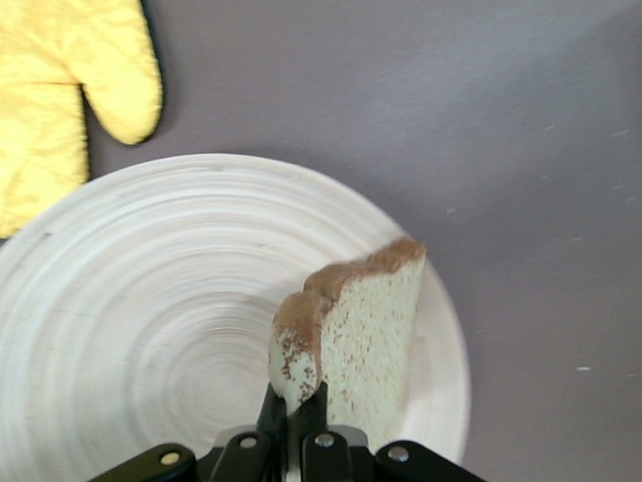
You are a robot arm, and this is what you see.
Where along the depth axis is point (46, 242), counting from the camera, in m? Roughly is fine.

Approximately 0.25 meters.

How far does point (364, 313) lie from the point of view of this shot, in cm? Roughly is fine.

Roughly 17 centimeters from the viewpoint.

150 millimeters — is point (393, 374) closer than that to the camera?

no

